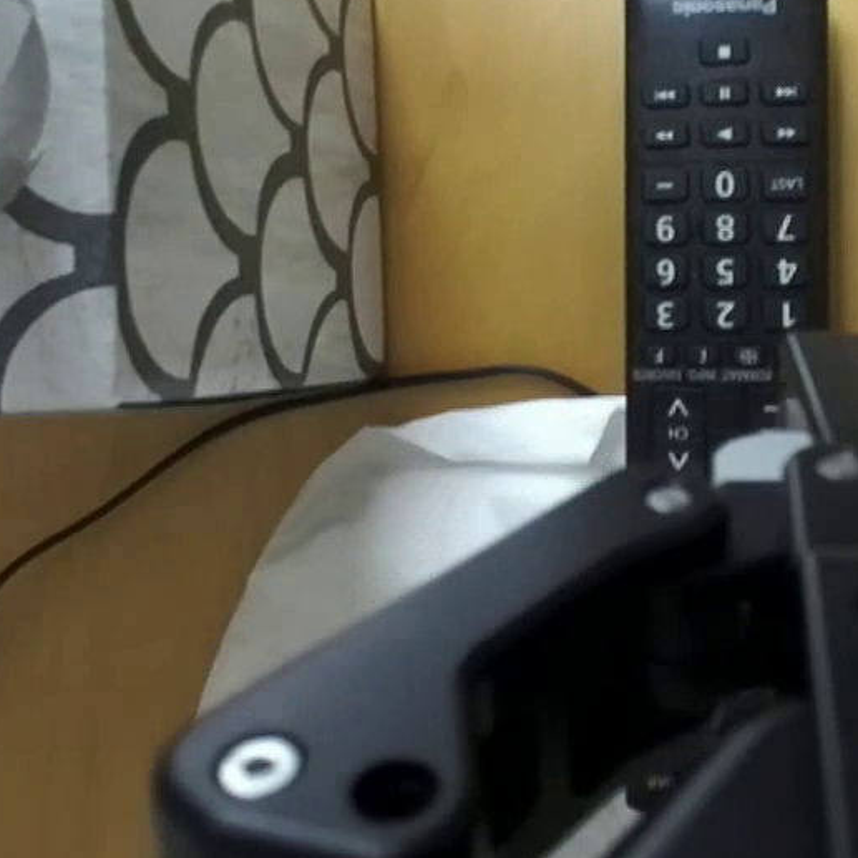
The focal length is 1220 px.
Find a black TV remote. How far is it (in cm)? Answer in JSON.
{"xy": [722, 4], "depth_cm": 29.8}
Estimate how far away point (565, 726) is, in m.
0.108
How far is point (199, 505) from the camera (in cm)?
33.9
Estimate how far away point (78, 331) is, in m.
0.206
